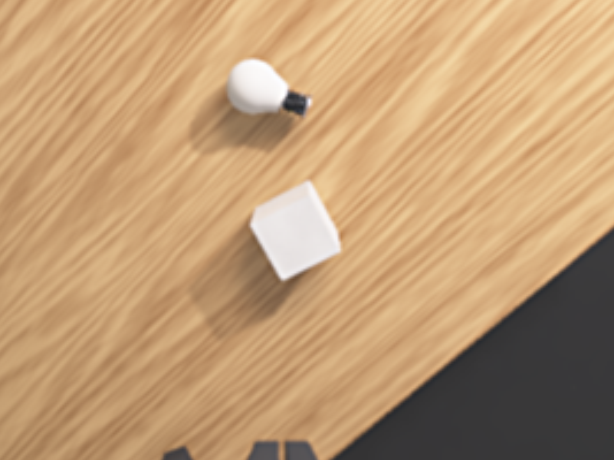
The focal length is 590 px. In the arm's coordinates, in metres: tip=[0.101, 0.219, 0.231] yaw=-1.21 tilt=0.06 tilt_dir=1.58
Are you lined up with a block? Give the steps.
Block: pixel (295, 231)
Going straight down, the gripper lands at: (297, 176)
Error right in the picture ≈ 0.000 m
Error up in the picture ≈ -0.026 m
Picture right, in the arm's axes = (cos(yaw), sin(yaw)) = (cos(-1.21), sin(-1.21)) = (0.353, -0.936)
Picture up, in the arm's axes = (-sin(yaw), cos(yaw)) = (0.936, 0.353)
Move = error right · picture right + error up · picture up = 0.000 · (0.353, -0.936) + (-0.026) · (0.936, 0.353) = (-0.024, -0.009) m
Goal = tip + move = (0.101, 0.219) + (-0.024, -0.009) = (0.077, 0.210) m
Length of the move = √((-0.024)² + (-0.009)²) = 0.026 m
Lined up (within 0.02 m)? 0.026 ≥ 0.02, so no
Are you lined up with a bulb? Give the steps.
Bulb: pixel (263, 90)
Going straight down, the gripper lands at: (297, 176)
Error right in the picture ≈ -0.020 m
Error up in the picture ≈ 0.059 m
Picture right, in the arm's axes = (cos(yaw), sin(yaw)) = (cos(-1.21), sin(-1.21)) = (0.353, -0.936)
Picture up, in the arm's axes = (-sin(yaw), cos(yaw)) = (0.936, 0.353)
Move = error right · picture right + error up · picture up = -0.020 · (0.353, -0.936) + 0.059 · (0.936, 0.353) = (0.048, 0.040) m
Goal = tip + move = (0.101, 0.219) + (0.048, 0.040) = (0.149, 0.259) m
Length of the move = √(0.048² + 0.040²) = 0.062 m
Lined up (within 0.02 m)? 0.062 ≥ 0.02, so no
